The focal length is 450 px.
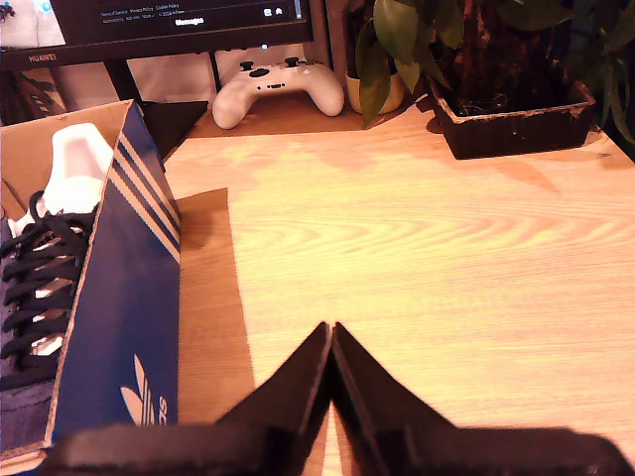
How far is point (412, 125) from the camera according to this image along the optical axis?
473mm

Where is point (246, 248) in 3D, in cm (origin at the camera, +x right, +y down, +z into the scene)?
(-6.1, 0.8, 36.1)

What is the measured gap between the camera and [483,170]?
388mm

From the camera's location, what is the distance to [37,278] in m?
0.26

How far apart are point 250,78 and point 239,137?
7.5cm

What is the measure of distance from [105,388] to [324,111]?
418 mm

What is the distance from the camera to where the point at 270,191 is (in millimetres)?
422

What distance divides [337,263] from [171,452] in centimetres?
27.7

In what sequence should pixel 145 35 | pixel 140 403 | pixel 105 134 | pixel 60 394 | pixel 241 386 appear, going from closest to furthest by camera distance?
pixel 60 394
pixel 140 403
pixel 241 386
pixel 105 134
pixel 145 35

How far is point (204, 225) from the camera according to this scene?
396 mm

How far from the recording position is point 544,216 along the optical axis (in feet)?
1.08

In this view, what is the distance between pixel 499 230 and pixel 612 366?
120 mm

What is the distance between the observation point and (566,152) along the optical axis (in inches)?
15.24

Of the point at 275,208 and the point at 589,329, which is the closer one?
the point at 589,329

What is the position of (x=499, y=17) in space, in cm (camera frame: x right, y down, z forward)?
(14.8, -18.7, 38.3)

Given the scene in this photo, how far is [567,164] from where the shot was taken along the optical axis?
37.4 cm

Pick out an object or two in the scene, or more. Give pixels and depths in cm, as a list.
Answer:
- laced shoe (40, 279): 25.7 cm

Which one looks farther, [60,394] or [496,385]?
[496,385]
